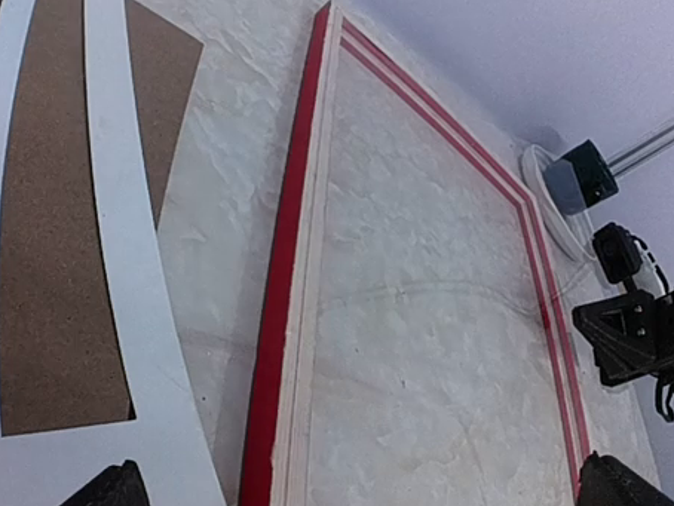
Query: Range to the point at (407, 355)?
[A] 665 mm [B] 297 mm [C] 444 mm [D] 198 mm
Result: B
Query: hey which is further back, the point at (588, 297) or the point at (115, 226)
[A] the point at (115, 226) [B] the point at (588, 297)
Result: B
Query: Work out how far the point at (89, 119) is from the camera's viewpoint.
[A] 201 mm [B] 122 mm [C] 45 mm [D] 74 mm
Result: A
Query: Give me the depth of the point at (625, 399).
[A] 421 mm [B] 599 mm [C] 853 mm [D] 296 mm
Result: B
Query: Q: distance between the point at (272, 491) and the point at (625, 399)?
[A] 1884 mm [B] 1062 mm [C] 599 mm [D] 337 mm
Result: C
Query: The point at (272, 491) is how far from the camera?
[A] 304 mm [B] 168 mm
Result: B
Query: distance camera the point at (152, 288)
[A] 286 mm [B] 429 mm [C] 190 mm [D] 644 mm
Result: C
